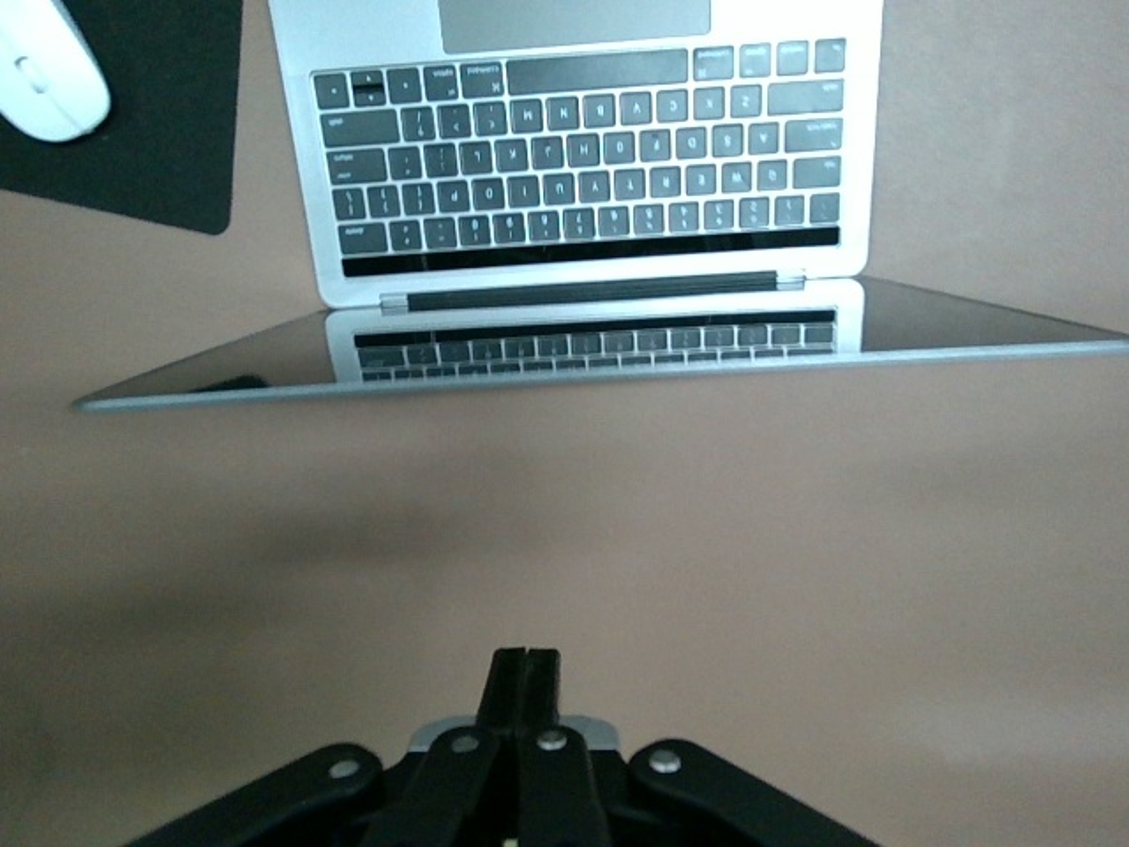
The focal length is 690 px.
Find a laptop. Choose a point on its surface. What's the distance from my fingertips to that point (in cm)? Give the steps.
Where the fingertips would meet: at (527, 689), depth ≈ 16.4 cm
Laptop: at (547, 168), depth ≈ 35.8 cm
Forward = object depth - fingertip depth = 35.8 - 16.4 = 19.4 cm
Right of the fingertips ≈ -0.1 cm
Down from the fingertips ≈ -20.0 cm
Straight-line distance = √(forward² + right² + down²) = √(19.4² + (-0.1)² + (-20.0)²) = 27.9 cm
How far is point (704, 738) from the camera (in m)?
0.47
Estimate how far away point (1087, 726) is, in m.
0.47
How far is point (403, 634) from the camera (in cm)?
44.9
